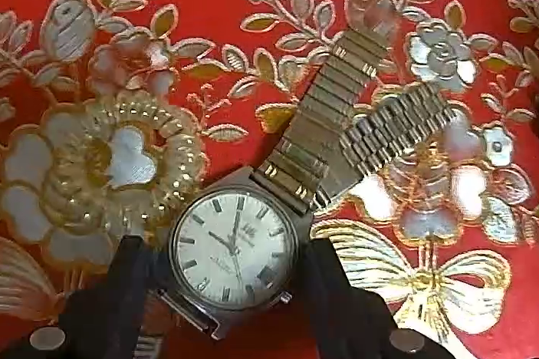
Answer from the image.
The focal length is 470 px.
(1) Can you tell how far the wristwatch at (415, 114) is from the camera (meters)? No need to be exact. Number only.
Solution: 0.14
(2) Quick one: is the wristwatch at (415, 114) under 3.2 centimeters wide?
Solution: yes
